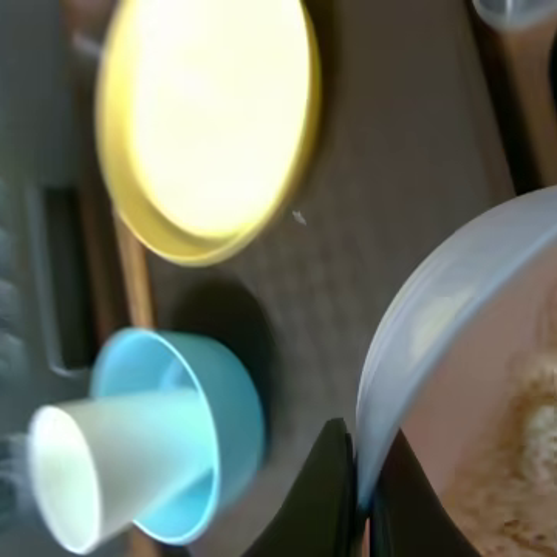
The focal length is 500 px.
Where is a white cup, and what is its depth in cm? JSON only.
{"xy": [119, 447], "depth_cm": 25.0}
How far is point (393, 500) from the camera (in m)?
0.064
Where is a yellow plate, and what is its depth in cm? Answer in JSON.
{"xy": [209, 87], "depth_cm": 29.9}
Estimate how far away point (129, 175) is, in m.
0.339
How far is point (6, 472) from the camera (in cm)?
34.3
